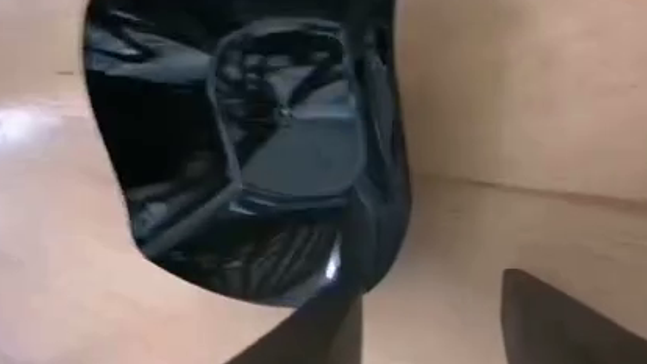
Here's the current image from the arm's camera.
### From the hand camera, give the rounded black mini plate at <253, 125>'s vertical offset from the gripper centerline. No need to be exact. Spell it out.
Up: thirty-five millimetres.

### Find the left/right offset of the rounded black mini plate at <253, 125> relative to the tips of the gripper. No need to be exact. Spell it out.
Left: thirty-eight millimetres.

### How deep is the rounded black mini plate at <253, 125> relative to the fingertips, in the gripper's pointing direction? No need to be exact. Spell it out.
Six millimetres.

